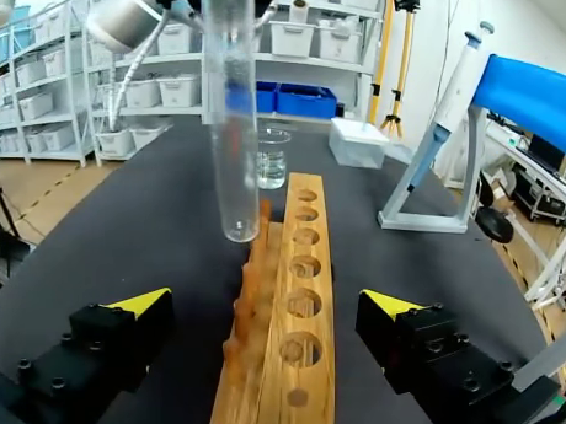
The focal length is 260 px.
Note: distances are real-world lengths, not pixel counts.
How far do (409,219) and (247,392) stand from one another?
1.036 feet

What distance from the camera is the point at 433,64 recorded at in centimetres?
184.4

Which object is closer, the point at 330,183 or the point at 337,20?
the point at 330,183

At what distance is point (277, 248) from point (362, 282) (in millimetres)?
101

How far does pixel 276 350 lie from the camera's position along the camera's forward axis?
117mm

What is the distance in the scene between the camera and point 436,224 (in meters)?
0.352

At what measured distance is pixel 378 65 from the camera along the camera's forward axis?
143.4 centimetres

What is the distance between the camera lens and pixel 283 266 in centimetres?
16.8

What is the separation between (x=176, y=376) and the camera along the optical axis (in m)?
0.164

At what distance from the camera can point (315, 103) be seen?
1.640m

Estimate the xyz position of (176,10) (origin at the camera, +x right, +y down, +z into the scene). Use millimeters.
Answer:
(-105, -205, 188)

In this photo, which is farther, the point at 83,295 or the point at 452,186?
the point at 452,186

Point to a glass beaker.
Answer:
[273, 156]

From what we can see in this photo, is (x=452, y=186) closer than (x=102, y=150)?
No

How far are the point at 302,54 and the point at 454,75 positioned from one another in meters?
1.540

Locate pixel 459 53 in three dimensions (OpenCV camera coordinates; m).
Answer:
(1.752, -1.500, 1.728)

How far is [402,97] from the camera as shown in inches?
81.53

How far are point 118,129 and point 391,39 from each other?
8.609 ft

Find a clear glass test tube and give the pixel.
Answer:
[228, 100]
